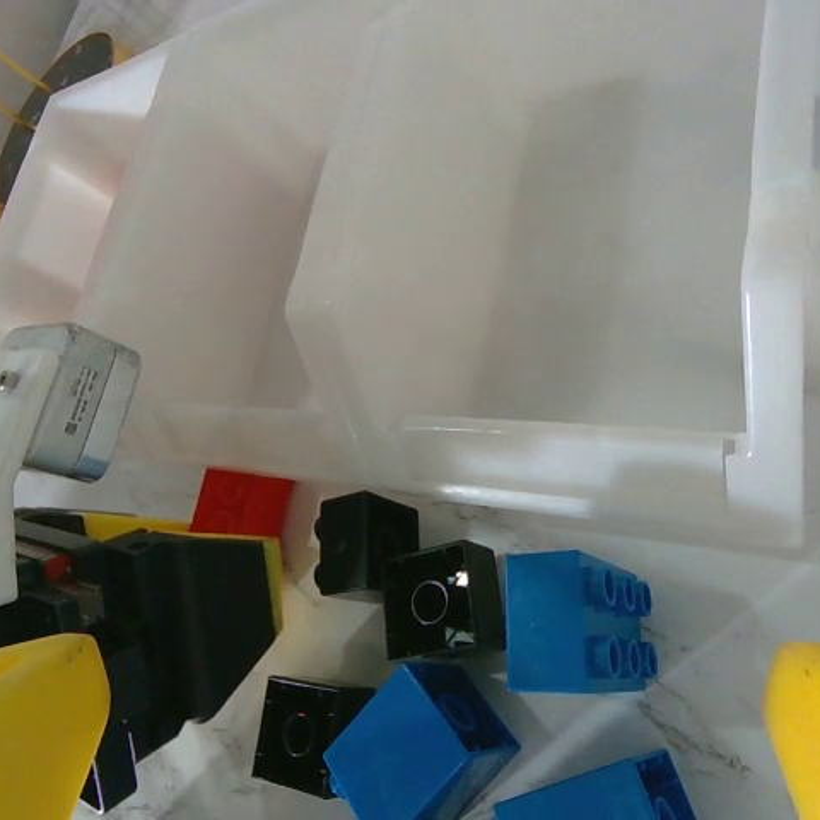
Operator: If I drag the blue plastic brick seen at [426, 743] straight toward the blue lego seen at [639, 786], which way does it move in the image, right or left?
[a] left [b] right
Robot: b
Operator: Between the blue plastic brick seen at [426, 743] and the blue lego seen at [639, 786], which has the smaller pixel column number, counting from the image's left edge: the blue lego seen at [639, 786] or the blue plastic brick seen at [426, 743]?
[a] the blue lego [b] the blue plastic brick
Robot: b
